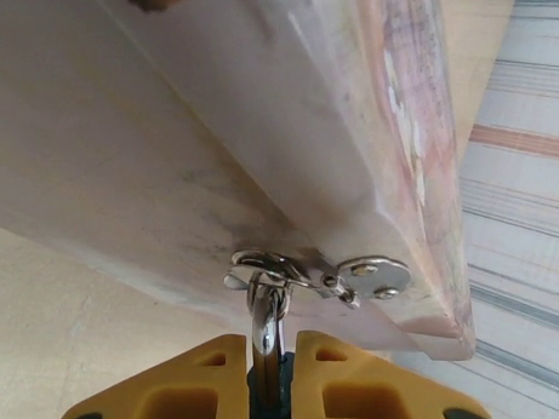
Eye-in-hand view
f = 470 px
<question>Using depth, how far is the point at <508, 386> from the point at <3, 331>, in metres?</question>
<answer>Straight line: 0.646 metres.</answer>
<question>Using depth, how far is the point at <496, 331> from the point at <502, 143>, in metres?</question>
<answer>Straight line: 0.268 metres.</answer>
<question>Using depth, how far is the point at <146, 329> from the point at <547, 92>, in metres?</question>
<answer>Straight line: 0.670 metres.</answer>
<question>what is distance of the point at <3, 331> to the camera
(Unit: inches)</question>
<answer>7.2 inches from the camera.</answer>
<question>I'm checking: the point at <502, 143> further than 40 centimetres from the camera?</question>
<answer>Yes</answer>
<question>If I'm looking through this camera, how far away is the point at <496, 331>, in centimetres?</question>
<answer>I'd estimate 66.1 centimetres.</answer>
